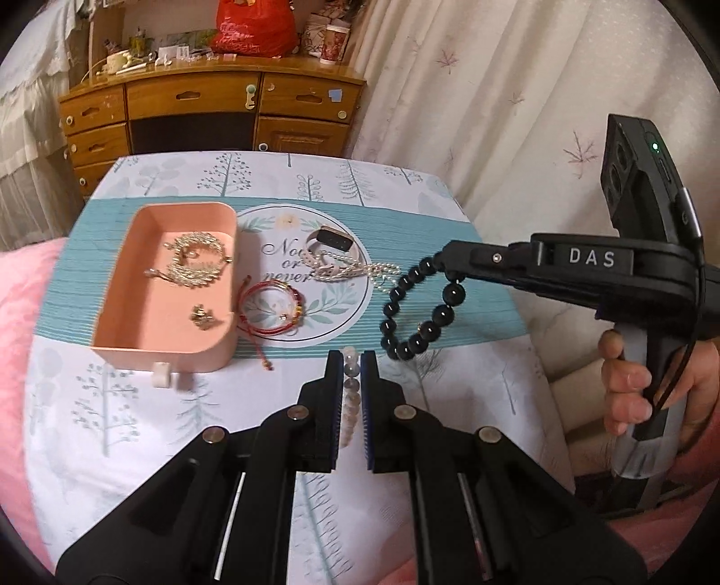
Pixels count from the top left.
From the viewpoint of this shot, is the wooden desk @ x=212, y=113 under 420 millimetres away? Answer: No
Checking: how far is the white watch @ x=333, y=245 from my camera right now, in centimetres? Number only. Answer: 34.3
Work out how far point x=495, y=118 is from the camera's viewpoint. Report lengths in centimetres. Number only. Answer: 41.7
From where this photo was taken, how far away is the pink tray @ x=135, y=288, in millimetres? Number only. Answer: 229
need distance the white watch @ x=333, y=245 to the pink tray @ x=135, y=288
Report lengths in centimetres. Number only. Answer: 24.3
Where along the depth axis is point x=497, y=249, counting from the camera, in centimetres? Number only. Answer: 14.8
